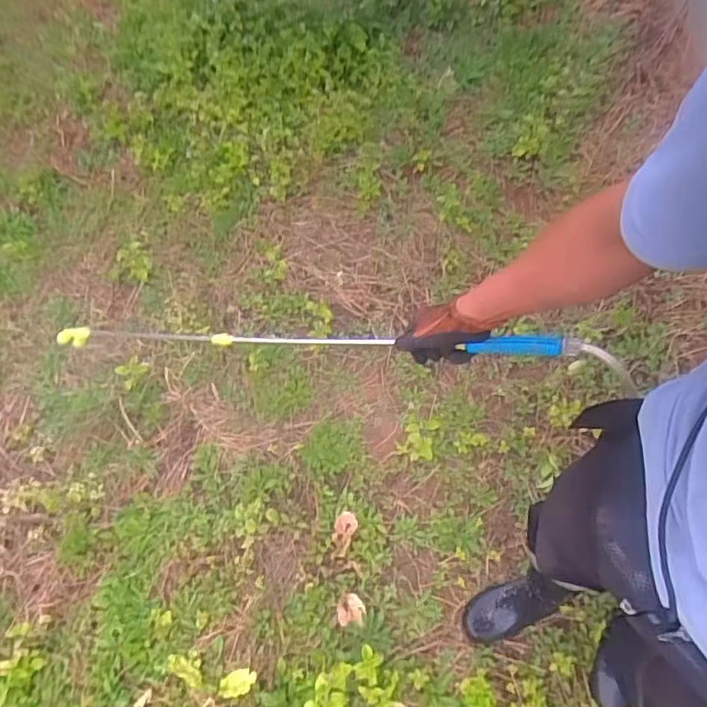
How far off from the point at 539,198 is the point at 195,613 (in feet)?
5.239

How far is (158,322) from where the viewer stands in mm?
1455

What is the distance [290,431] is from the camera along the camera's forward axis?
1331 mm

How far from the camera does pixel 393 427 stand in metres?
1.361

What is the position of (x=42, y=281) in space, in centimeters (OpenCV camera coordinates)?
(-91.0, -21.1, 158.3)

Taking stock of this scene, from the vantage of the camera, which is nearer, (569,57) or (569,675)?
(569,675)

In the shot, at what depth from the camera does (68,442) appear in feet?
4.306

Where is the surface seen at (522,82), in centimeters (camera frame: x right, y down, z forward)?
(64.8, -103.7, 207.2)

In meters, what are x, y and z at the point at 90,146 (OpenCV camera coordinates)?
(-0.932, -0.736, 1.920)

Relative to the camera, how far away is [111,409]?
4.382 feet

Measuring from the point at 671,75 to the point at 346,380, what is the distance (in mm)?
1562

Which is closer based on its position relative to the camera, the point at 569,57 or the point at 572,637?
the point at 572,637

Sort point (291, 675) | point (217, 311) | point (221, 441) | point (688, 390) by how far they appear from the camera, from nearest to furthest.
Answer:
1. point (688, 390)
2. point (291, 675)
3. point (221, 441)
4. point (217, 311)

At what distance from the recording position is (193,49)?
1.995 meters

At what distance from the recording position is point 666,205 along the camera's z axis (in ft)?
1.066

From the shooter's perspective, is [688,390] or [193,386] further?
[193,386]

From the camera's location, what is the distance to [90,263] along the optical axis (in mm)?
1620

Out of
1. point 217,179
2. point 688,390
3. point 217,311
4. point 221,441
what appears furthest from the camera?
point 217,179

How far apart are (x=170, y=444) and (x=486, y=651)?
848 mm

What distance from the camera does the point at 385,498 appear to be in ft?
4.193

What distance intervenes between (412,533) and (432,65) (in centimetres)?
167.7

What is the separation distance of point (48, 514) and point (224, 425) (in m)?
0.430

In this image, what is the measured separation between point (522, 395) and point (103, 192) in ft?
4.835
